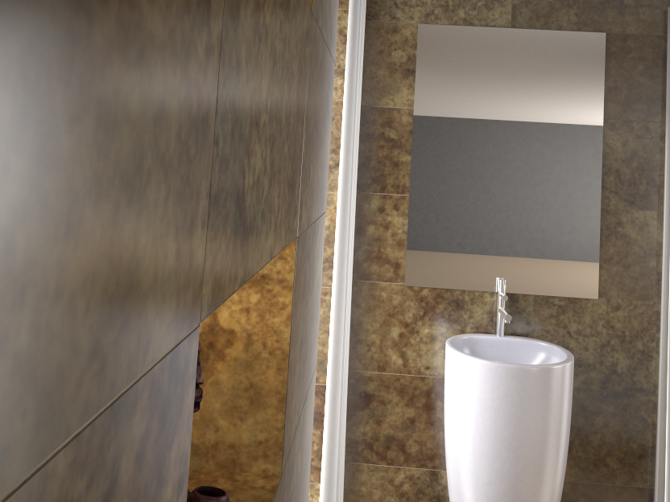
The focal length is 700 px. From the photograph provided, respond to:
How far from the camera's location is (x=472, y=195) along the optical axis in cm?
283

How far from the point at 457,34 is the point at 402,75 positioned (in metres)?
0.28

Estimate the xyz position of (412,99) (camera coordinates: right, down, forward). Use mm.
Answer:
(321, -619, 2810)

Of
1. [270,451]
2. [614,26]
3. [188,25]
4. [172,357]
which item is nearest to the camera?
[188,25]

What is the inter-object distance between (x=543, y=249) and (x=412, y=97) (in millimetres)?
804

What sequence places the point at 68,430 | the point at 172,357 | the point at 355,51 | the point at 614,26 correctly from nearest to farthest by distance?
the point at 68,430
the point at 172,357
the point at 355,51
the point at 614,26

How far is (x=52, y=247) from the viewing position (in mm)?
269

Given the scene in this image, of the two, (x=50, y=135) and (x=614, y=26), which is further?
(x=614, y=26)

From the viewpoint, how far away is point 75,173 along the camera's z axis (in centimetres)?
28

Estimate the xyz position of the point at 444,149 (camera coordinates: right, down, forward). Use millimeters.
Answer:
(450, -412, 2818)

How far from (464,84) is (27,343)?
2.69 m

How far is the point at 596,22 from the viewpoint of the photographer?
2.72m

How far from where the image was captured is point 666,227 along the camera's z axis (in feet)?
9.09

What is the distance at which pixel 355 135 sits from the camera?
6.25 feet

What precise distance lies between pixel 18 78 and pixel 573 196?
110 inches

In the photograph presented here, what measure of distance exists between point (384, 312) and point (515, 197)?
0.71 m

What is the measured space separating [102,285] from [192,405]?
0.70 ft

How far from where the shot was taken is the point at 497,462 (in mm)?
2527

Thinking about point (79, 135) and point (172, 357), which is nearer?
point (79, 135)

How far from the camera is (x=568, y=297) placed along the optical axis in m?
2.87

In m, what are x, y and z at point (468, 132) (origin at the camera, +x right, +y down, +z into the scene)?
(0.55, -0.48, 2.80)

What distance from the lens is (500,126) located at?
9.16 ft

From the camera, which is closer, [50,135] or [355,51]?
[50,135]
